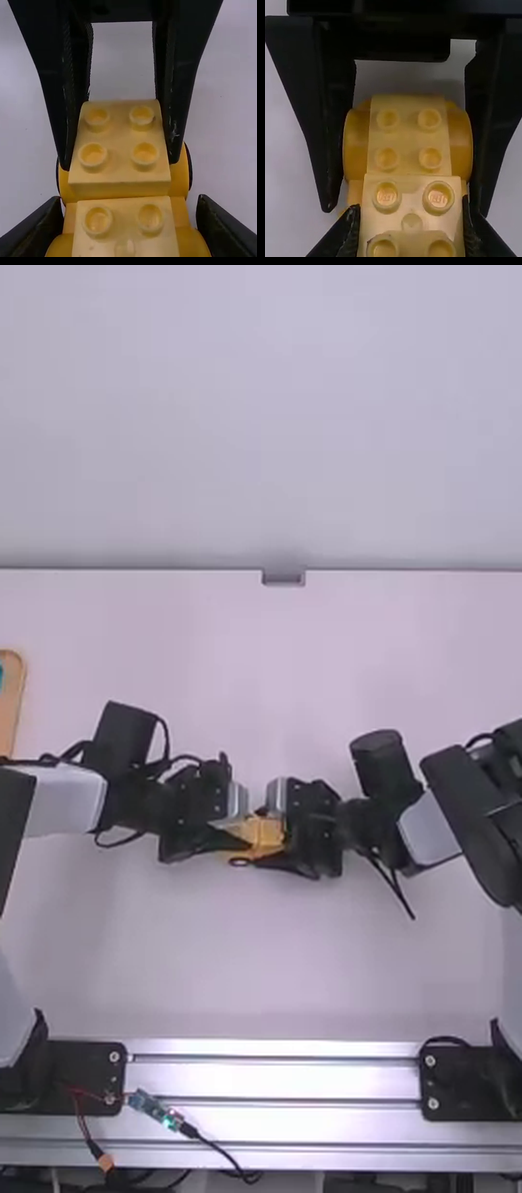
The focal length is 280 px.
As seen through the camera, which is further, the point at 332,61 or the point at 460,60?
the point at 460,60

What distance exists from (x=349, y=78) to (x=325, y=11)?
0.041 meters

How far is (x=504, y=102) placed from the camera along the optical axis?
3.81 inches

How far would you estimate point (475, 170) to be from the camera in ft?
0.363

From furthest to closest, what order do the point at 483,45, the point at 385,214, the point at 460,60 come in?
1. the point at 460,60
2. the point at 483,45
3. the point at 385,214

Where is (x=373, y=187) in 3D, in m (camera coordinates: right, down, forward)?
(-0.006, 0.019, 0.091)

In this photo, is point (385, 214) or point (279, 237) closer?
point (385, 214)

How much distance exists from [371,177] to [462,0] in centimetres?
6.4

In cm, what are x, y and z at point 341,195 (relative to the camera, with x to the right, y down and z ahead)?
(-2.6, 3.3, 14.1)

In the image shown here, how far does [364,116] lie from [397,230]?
2.02 inches

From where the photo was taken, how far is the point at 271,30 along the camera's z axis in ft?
0.305

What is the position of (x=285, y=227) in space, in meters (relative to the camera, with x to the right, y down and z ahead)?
(-0.051, 0.047, 0.137)

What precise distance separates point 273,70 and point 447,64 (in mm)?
111

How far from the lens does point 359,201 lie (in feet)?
0.369

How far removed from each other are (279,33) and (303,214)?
87 mm

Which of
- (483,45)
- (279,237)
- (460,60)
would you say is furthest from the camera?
(460,60)

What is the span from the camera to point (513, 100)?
96mm

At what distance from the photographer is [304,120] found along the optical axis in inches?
4.13

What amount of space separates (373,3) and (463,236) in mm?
77

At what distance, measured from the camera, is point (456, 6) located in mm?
87

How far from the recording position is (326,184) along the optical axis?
0.114 m

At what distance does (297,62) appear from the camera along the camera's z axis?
0.096m

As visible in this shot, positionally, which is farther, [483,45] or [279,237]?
[279,237]
